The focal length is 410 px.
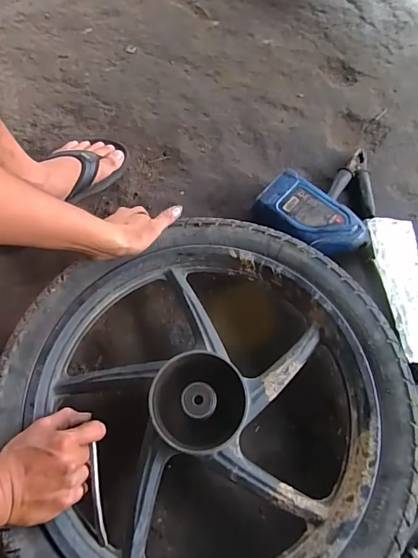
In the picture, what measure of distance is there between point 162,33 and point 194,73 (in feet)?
0.517

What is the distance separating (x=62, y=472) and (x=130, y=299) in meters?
0.276

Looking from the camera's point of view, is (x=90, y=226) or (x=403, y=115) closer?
(x=90, y=226)

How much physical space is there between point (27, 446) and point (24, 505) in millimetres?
61

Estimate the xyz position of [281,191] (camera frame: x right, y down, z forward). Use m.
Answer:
(0.124, -0.150, 0.698)

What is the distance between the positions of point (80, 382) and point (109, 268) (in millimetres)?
168

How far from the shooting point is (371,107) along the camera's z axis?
88.3cm

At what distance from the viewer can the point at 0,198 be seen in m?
0.393

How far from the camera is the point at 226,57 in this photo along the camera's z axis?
37.31 inches

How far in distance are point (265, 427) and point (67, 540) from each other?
288mm

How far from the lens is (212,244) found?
2.043 ft

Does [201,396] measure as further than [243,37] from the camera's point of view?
No

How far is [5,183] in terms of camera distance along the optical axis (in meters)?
0.402

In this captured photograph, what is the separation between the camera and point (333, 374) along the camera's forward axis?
620 mm

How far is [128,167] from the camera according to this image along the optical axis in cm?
78.5

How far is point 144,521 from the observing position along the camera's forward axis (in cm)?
49.7

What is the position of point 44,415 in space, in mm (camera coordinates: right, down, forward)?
(-219, 180, 536)

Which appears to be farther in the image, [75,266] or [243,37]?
[243,37]

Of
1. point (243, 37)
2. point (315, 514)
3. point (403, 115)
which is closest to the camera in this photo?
point (315, 514)

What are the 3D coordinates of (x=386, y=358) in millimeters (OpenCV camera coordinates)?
(232, 103, 540)

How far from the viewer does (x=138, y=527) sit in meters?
0.490

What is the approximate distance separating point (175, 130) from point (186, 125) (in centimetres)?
2.7

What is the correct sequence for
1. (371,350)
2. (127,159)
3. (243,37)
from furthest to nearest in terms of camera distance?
(243,37), (127,159), (371,350)
